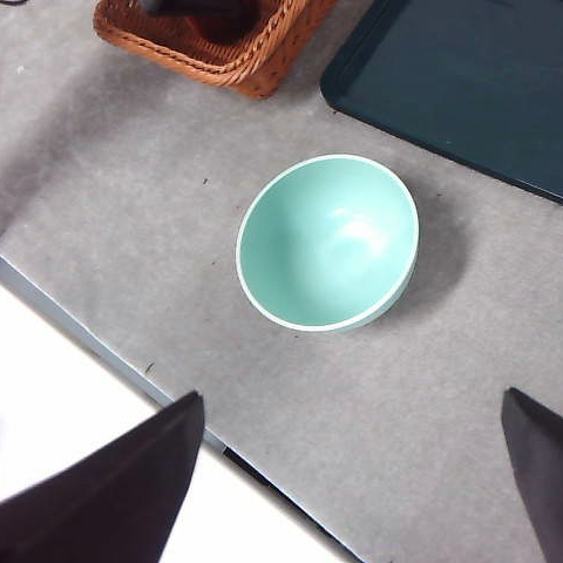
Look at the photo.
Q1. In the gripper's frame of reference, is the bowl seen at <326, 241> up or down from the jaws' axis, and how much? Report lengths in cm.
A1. down by 4.1 cm

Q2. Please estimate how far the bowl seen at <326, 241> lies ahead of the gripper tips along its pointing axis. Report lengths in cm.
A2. 26.7 cm

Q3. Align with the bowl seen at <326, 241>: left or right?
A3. left

